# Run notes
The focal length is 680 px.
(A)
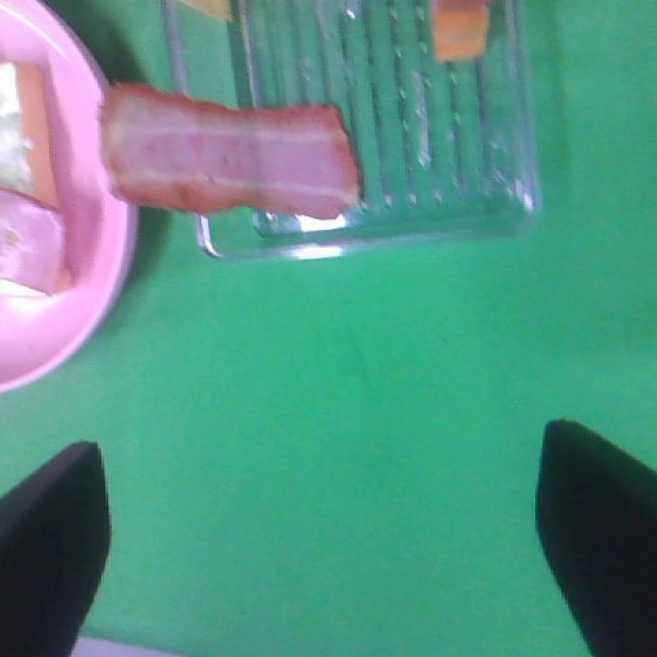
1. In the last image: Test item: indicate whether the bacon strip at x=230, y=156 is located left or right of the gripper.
For the bacon strip at x=230, y=156, it's left.
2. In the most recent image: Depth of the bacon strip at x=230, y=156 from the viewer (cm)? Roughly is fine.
Maybe 27 centimetres.
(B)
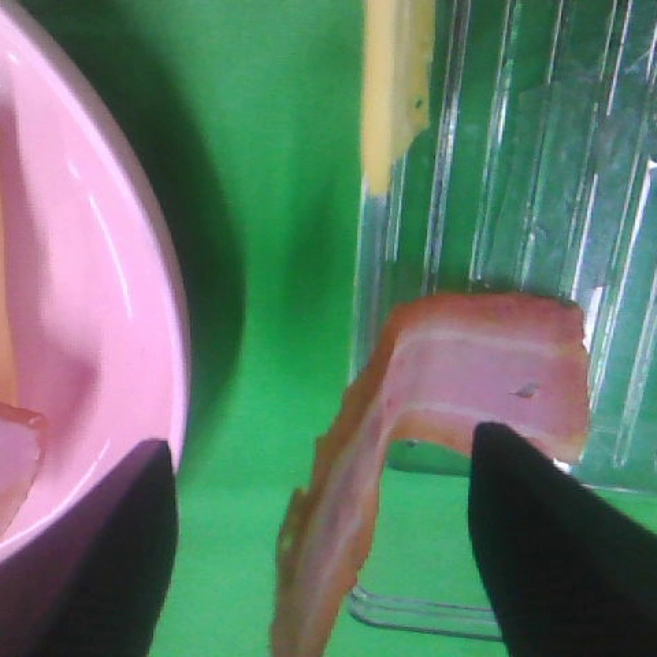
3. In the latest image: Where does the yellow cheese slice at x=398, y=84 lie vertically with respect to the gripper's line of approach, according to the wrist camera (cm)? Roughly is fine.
7 centimetres up relative to the gripper axis.
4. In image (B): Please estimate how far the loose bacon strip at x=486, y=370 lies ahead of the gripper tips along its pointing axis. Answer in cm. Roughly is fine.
About 6 centimetres.
